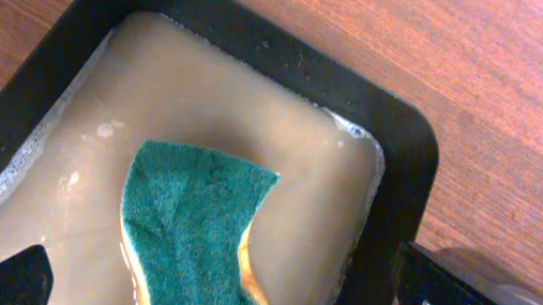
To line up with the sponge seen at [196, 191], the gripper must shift left.
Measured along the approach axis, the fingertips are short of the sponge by 2.3 inches.
